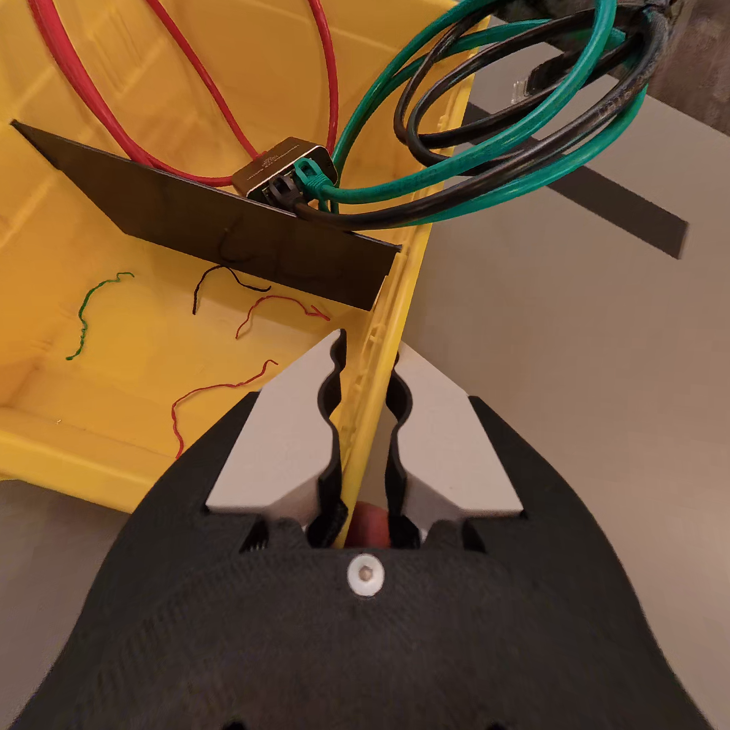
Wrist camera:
| the switch @ (284, 170) distance from lens | 6.2 inches |
| the yellow bin @ (119, 426) depth | 7.1 inches |
| the switch @ (284, 170) to the point at (486, 444) straight line | 6.4 inches |
| camera depth of the grey table @ (573, 356) | 9.1 inches |
| the point at (94, 182) depth estimate | 6.6 inches |
| the yellow bin @ (119, 426) / the grey table @ (573, 356) distance | 12.2 inches |
